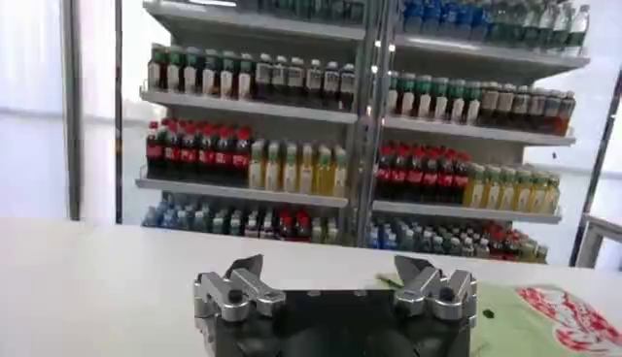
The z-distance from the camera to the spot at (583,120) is one hundred ninety-nine centimetres.
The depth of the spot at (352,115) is one hundred thirty-three centimetres.
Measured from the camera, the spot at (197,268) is fifty-two centimetres away.
